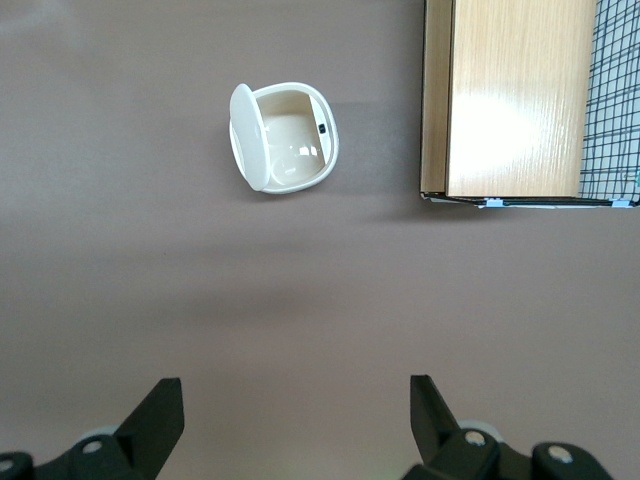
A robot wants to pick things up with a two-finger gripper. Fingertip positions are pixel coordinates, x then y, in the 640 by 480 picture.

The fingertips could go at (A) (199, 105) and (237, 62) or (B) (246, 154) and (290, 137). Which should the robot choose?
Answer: B

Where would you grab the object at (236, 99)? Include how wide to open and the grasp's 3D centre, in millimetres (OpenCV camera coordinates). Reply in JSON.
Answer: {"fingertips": [[211, 132], [275, 115]], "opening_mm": 72, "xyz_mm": [-87, -126, 415]}

